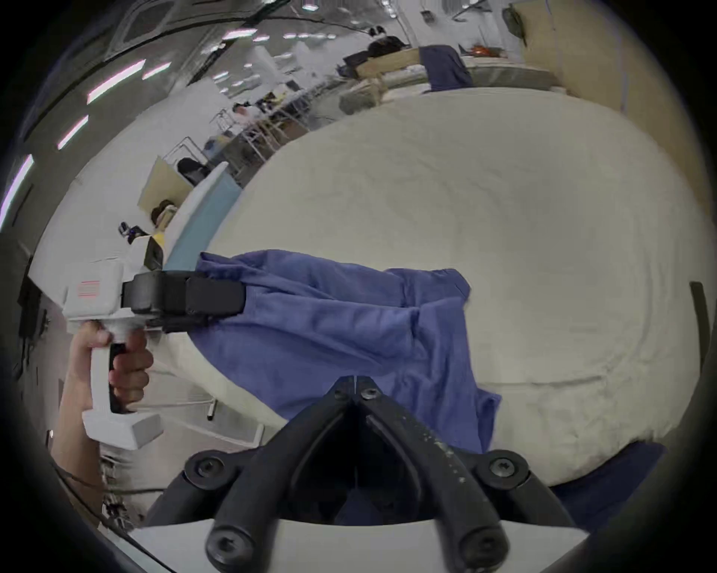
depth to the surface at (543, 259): 0.197 metres.
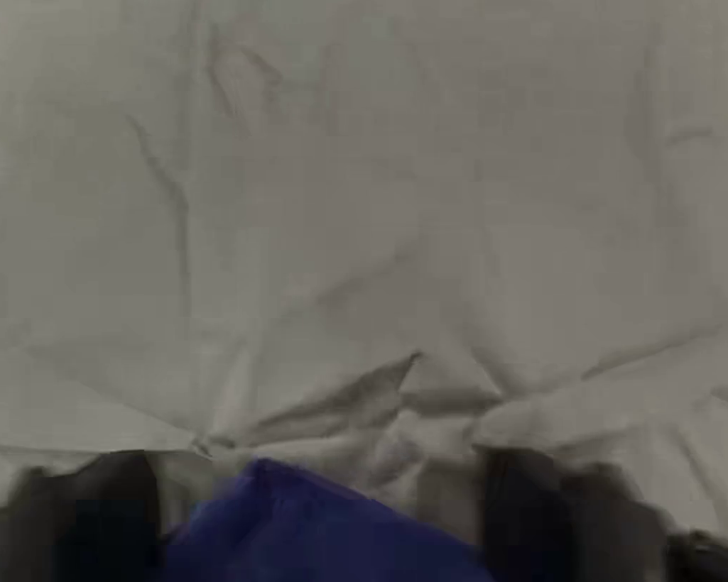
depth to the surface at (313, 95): 0.126 metres.
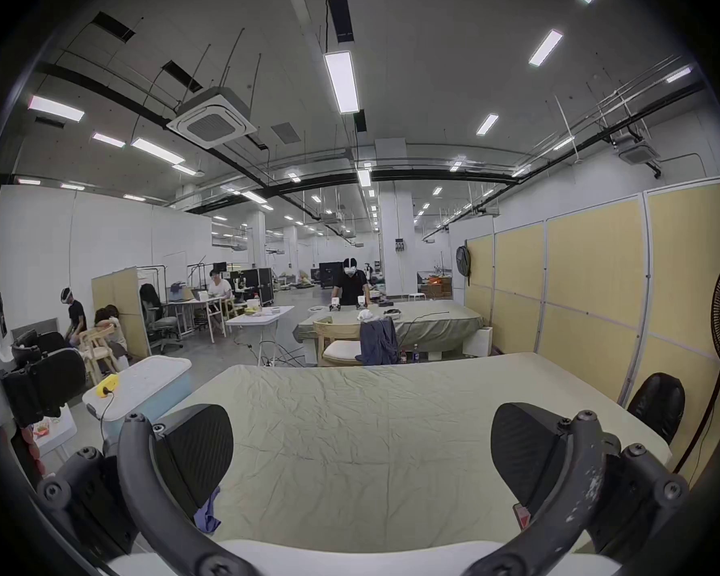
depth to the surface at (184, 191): 7.063 metres.
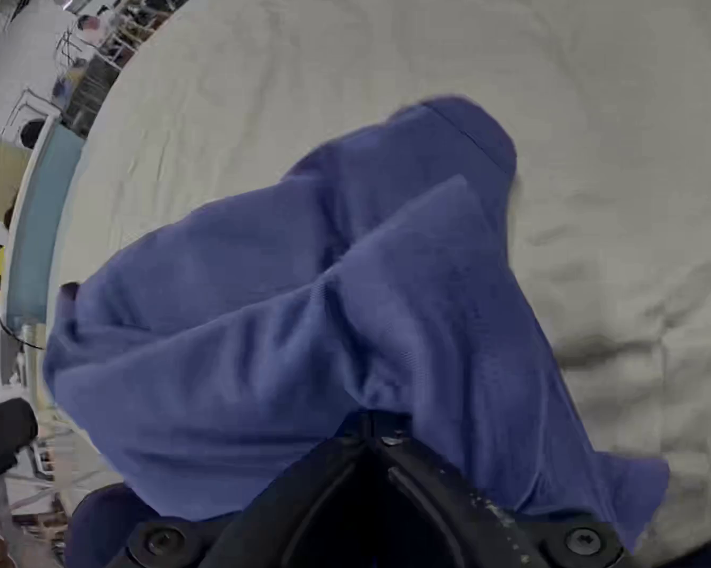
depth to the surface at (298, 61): 0.165 metres.
